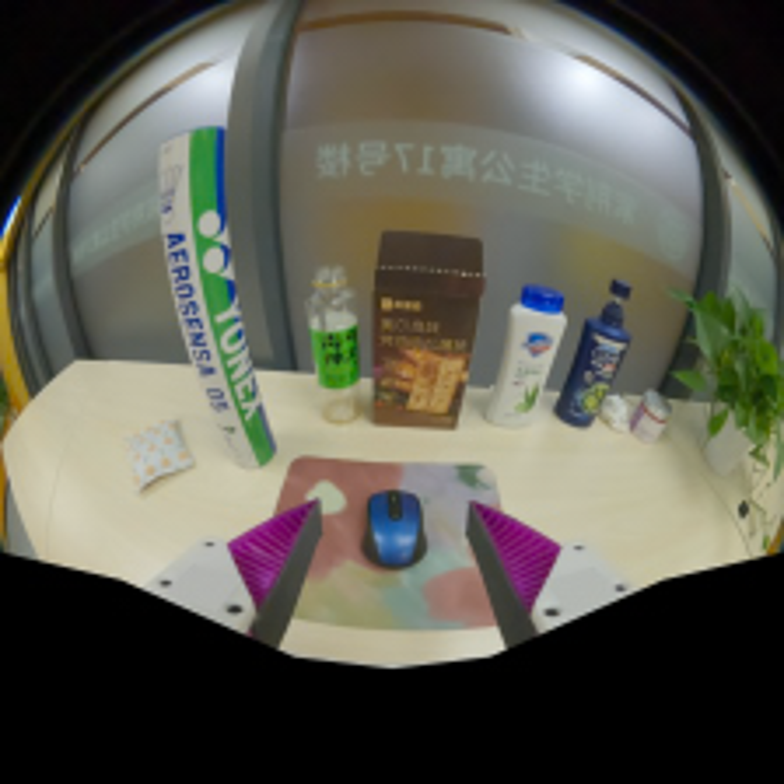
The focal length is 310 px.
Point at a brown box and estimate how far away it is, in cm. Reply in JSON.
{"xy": [428, 288], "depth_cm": 30.8}
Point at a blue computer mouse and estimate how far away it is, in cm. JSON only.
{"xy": [397, 533], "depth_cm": 25.9}
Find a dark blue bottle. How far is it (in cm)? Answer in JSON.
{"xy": [607, 341], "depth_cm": 33.6}
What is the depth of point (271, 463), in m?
0.366
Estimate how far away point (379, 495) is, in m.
0.304
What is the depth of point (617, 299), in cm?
31.4
